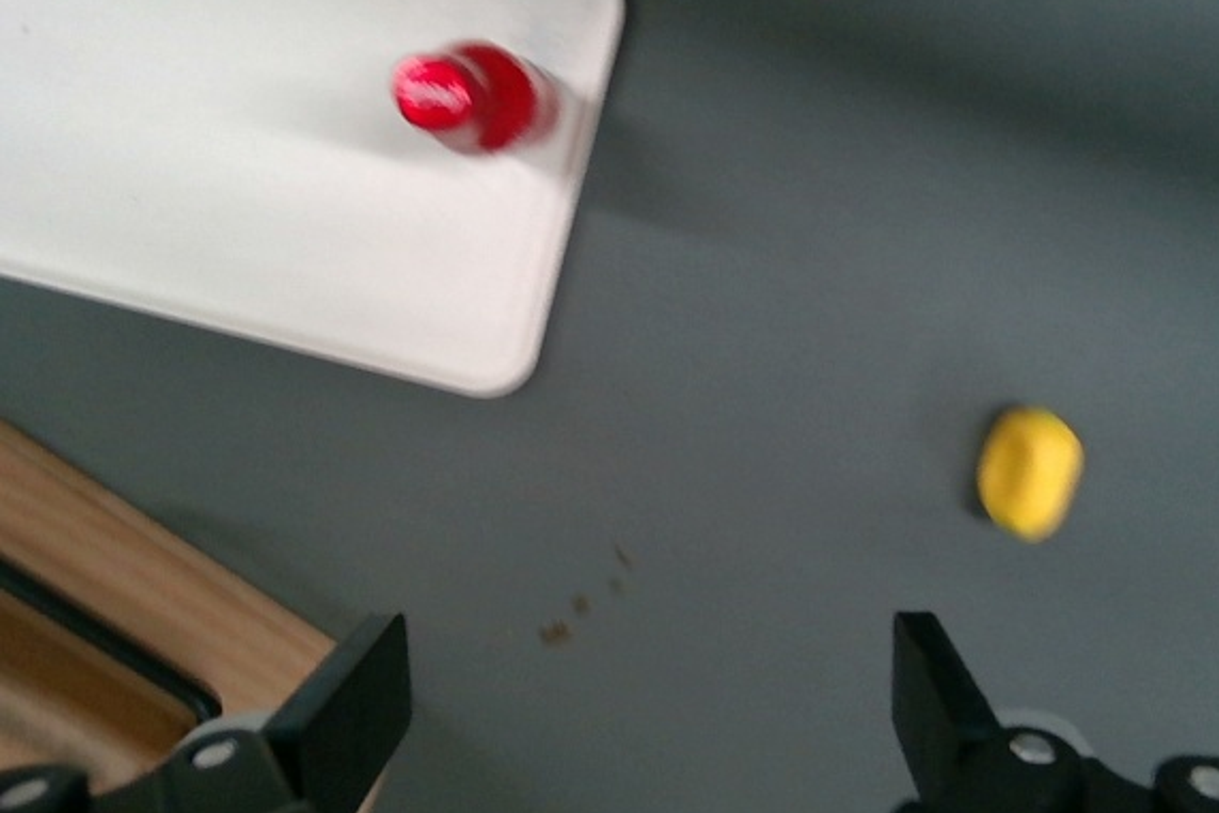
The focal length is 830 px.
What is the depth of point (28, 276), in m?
0.471
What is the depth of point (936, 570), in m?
0.567
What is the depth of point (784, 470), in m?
0.540
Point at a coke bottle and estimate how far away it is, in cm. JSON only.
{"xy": [460, 94], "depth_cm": 32.3}
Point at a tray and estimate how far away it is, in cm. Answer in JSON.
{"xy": [193, 195], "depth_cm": 46.6}
